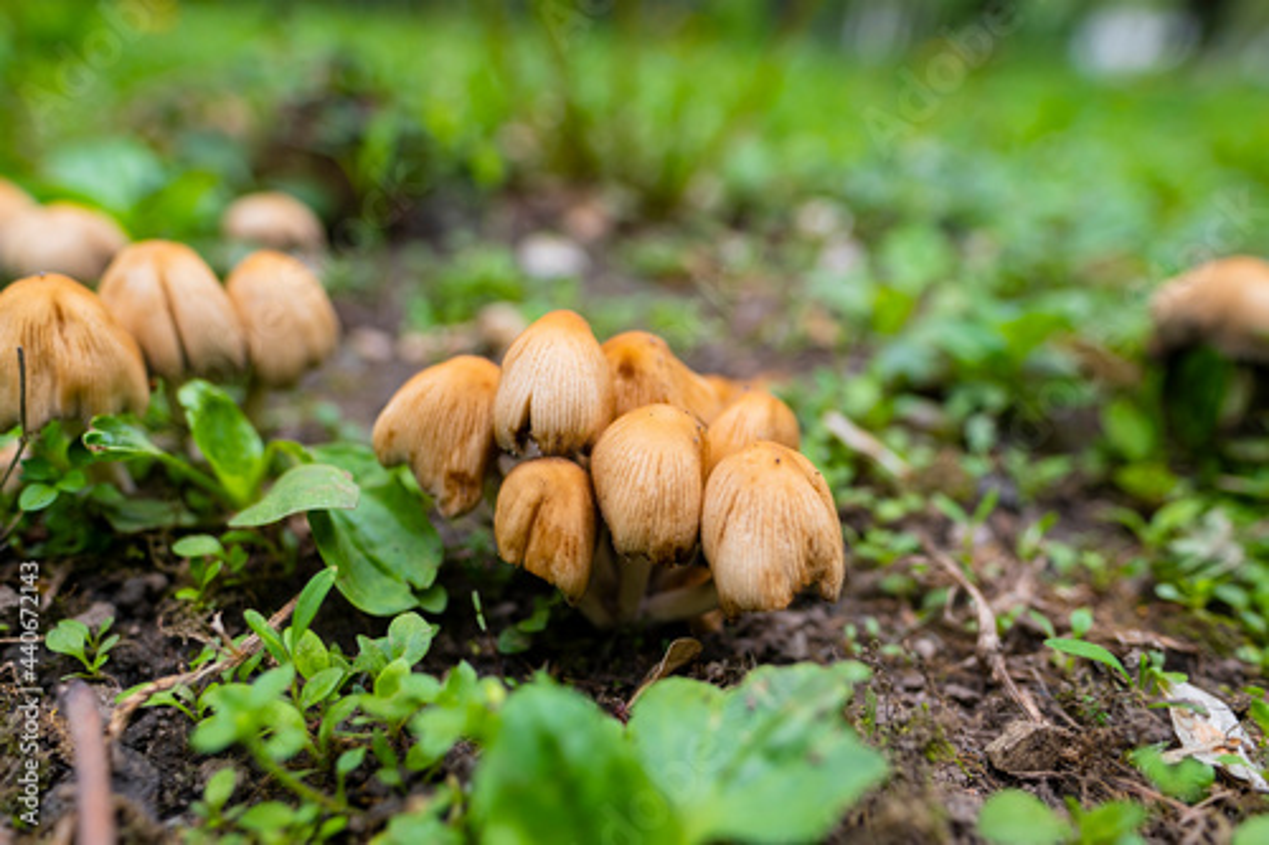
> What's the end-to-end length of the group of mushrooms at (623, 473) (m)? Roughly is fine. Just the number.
0.08
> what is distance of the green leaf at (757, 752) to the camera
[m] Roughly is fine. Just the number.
0.13
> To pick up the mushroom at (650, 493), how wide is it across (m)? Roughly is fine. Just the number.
0.02
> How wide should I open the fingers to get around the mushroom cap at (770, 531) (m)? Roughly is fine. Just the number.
0.02
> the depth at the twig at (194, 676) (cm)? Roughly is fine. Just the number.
17
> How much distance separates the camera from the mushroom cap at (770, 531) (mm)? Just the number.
155
